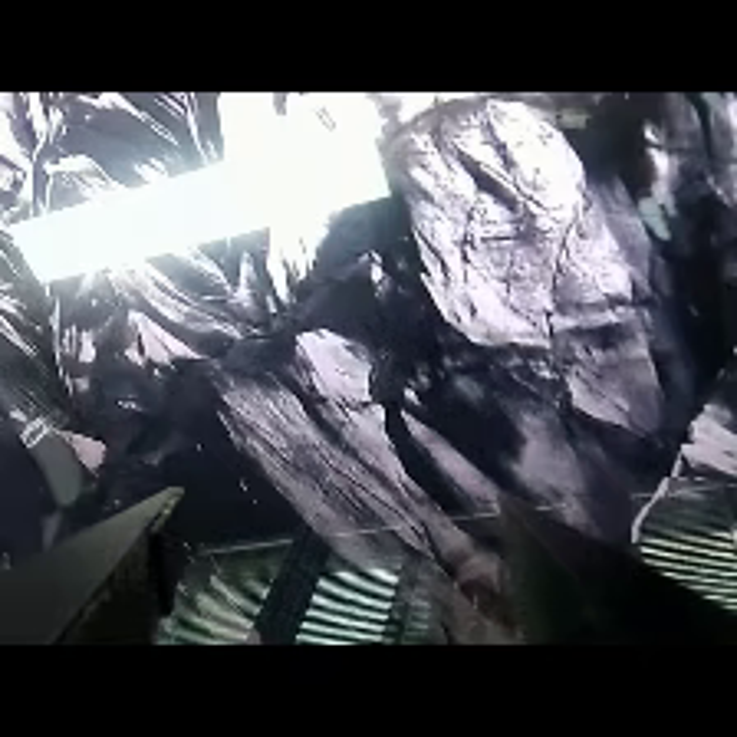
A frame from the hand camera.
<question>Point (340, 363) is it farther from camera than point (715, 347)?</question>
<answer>Yes</answer>
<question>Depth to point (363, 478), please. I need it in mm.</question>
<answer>312 mm</answer>
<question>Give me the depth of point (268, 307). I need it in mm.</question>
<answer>282 mm</answer>
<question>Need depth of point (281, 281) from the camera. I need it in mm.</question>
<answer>274 mm</answer>
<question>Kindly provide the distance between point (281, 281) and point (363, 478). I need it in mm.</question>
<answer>90 mm</answer>
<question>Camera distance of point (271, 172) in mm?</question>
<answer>252 mm</answer>
